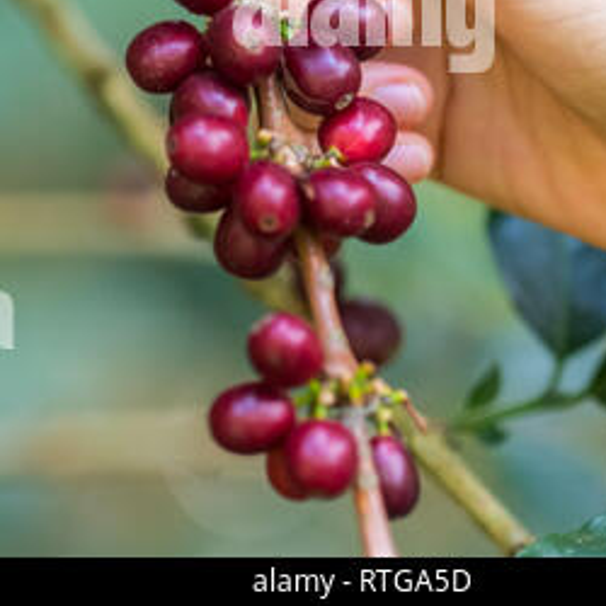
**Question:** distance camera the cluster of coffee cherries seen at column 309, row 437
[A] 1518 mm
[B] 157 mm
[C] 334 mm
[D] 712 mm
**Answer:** [C]

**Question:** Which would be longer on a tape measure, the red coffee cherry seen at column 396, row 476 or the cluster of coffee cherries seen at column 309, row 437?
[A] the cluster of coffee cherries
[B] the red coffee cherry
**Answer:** [A]

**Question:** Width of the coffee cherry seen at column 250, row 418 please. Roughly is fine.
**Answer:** 11 mm

